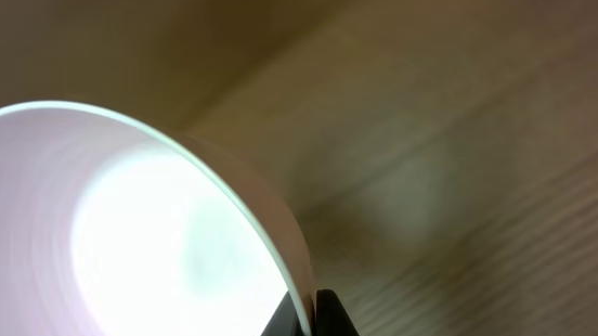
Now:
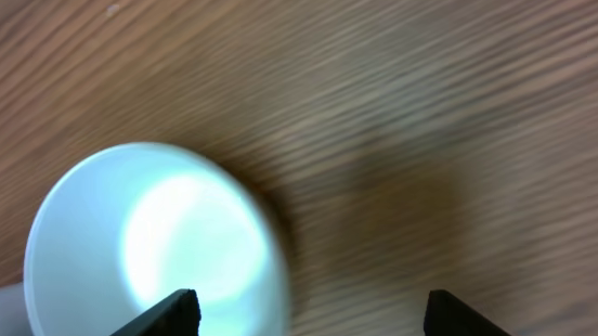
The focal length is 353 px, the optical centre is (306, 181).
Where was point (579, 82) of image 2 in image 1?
[401, 159]
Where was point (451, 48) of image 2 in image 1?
[347, 150]
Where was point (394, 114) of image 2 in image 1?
[327, 182]
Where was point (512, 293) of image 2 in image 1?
[392, 258]
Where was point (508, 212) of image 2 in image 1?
[383, 220]
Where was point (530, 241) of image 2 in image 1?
[394, 232]
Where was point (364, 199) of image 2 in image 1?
[318, 224]
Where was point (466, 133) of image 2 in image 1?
[359, 187]
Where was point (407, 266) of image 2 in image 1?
[342, 253]
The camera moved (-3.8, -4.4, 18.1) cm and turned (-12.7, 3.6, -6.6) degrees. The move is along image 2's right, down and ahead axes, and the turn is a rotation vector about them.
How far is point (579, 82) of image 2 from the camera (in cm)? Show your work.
Same point in image 1: (401, 159)
Lens distortion: small
Without the rotation = (401, 159) rotated by (12.7, -3.6, 6.6) degrees = (387, 89)
Disparity in x = 387 − 579 = -192 px
Pixels from centre = 387 − 306 = 81 px
Depth = (focal length × move right − pixels from centre × move ahead) ÷ disparity = (353 × (-3.8) − 81 × 18.1) ÷ (-192) = (-1341.4 − 1466.1) ÷ (-192) = -2807.5 ÷ (-192) = 14.6 cm
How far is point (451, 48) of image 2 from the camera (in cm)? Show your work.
Same point in image 1: (347, 150)
Lens distortion: small
Without the rotation = (347, 150) rotated by (12.7, -3.6, 6.6) degrees = (334, 73)
Disparity in x = 334 − 451 = -117 px
Pixels from centre = 334 − 306 = 28 px
Depth = (focal length × move right − pixels from centre × move ahead) ÷ disparity = (353 × (-3.8) − 28 × 18.1) ÷ (-117) = (-1341.4 − 506.8) ÷ (-117) = -1848.2 ÷ (-117) = 15.8 cm
